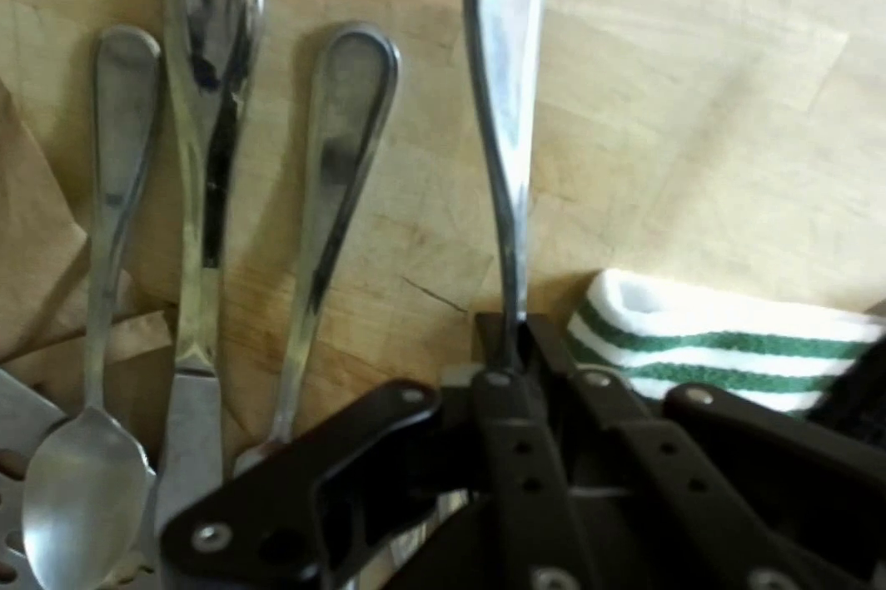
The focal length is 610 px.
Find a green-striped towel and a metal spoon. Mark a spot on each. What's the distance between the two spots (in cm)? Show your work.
Green-striped towel: pixel (677, 333), depth ≈ 17.9 cm
Metal spoon: pixel (88, 478), depth ≈ 19.3 cm
Offset across the image ≈ 18.5 cm
Depth offset = 19.3 − 17.9 = 1.4 cm
Total distance = √(offset across the image² + depth offset²) = √(18.5² + 1.4²) = 18.6 cm
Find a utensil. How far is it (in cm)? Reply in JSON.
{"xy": [355, 76], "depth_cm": 16.8}
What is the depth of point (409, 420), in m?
0.114
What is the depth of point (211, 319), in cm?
18.6
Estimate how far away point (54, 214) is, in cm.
17.0
